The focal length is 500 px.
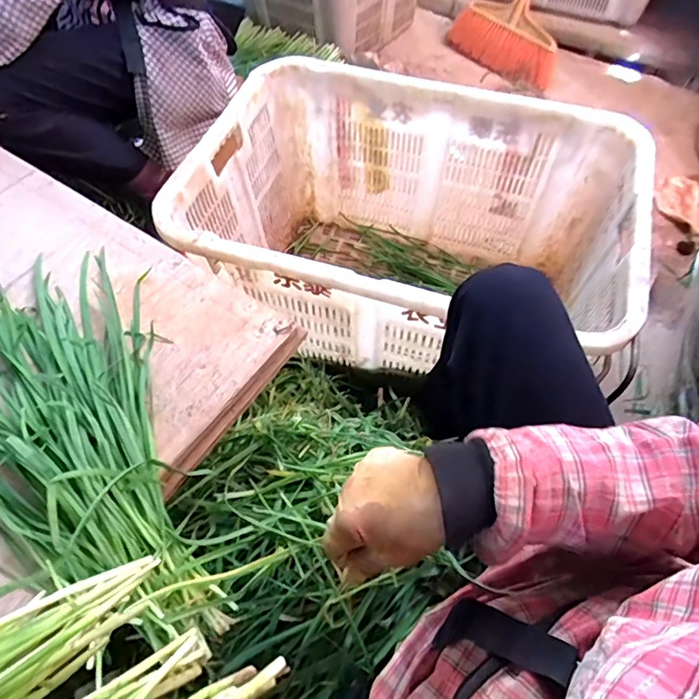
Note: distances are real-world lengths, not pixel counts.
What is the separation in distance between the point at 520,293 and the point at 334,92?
0.607m

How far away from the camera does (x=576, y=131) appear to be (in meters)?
0.791

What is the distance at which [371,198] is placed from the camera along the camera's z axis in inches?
41.91

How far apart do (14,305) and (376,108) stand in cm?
66.7

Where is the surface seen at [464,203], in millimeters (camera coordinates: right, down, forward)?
(232, -295, 1009)

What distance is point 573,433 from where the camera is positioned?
0.358 meters

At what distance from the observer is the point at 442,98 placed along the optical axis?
2.753 feet

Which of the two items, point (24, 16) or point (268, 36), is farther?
point (268, 36)

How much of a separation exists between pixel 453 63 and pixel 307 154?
68.9cm

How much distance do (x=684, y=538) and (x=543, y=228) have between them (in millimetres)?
794

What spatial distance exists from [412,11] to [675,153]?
2.773ft

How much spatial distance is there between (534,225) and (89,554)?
0.932 m

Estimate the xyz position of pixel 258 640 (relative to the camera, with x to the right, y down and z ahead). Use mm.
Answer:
(-96, 306, 525)

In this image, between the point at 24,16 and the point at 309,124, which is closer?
the point at 24,16

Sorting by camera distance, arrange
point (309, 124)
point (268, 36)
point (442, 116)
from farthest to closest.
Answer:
point (268, 36)
point (309, 124)
point (442, 116)

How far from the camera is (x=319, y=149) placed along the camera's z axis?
1.007 meters

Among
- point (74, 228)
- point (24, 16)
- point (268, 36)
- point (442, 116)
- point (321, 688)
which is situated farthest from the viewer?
point (268, 36)

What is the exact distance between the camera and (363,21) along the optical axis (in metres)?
1.382

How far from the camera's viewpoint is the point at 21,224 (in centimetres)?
63.7

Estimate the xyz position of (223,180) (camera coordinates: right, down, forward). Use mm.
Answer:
(-210, -281, 829)

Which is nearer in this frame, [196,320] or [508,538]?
[508,538]

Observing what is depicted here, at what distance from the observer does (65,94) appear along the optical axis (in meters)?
0.822

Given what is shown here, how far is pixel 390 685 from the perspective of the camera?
42.6cm
